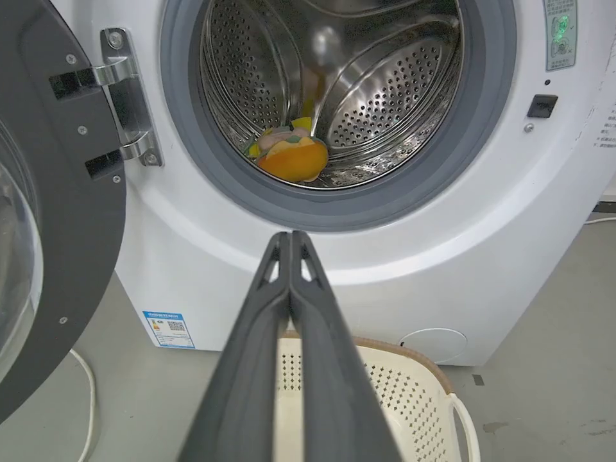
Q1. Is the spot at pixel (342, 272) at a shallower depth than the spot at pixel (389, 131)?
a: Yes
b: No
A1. a

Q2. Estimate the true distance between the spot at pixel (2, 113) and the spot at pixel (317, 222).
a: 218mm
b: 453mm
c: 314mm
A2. c

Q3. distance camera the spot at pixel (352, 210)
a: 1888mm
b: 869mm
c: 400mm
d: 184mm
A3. c

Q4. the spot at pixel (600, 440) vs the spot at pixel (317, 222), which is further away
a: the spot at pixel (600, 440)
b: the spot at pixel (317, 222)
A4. a

